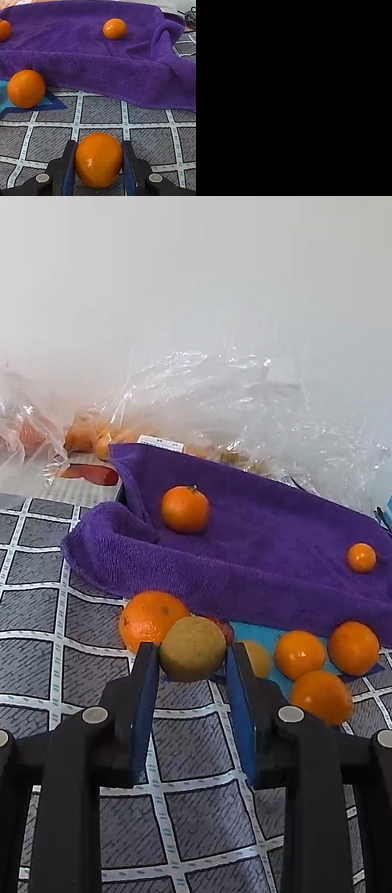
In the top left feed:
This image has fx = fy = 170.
For my lab report, what is the width of the orange mandarin at (98, 160)? A rough figure will do. Write numbers in words.
=> One inch
How far does the orange mandarin at (98, 160) lie from the point of view of this shot? A rough figure will do. Write numbers in words.
=> Four inches
